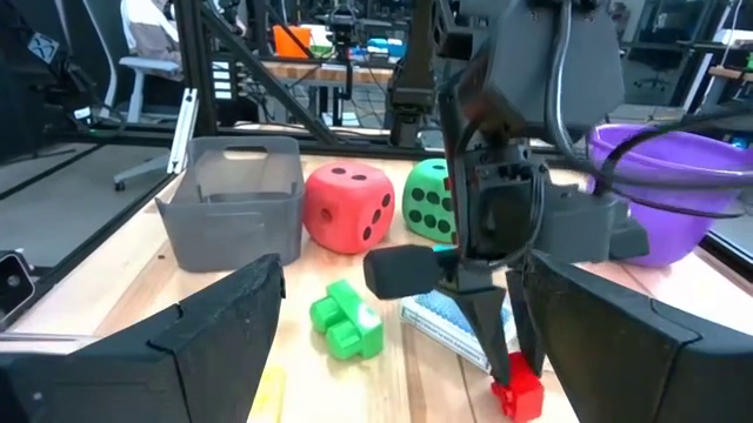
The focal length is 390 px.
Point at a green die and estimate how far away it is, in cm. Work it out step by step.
Pixel: (427, 199)
Edge pixels: (428, 160), (428, 237)
Size in the image = 237 − 160 = 77 px
True size ≈ 9.4 cm
Distance from the camera = focal length × true size ÷ size in the image = 390 × 9.4 ÷ 77 = 47.6 cm
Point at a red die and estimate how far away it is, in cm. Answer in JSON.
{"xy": [348, 209], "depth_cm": 39.8}
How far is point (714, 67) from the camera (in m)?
2.876
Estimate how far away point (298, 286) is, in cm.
37.5
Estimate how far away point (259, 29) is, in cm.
162.4
